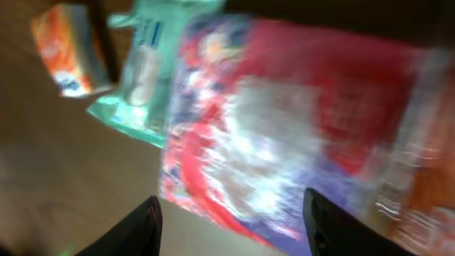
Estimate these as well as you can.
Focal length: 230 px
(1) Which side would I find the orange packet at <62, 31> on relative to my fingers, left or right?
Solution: Left!
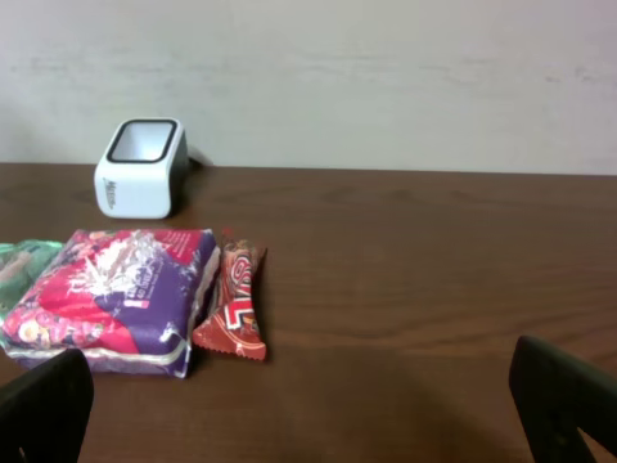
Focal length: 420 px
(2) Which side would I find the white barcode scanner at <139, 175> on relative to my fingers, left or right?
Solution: Left!
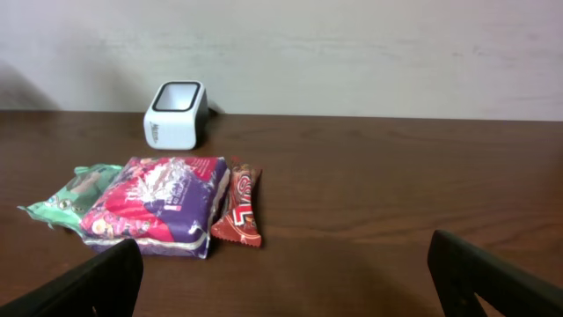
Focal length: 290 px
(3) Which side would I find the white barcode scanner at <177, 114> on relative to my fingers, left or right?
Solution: Left!
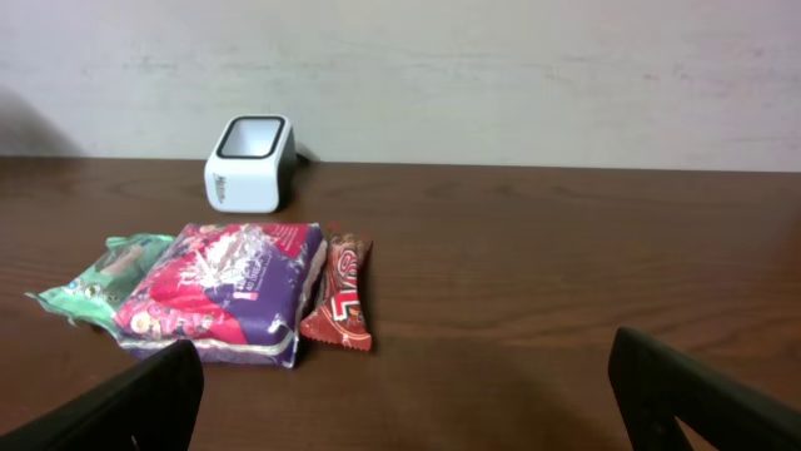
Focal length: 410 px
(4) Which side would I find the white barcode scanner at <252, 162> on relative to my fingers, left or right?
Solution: Left!
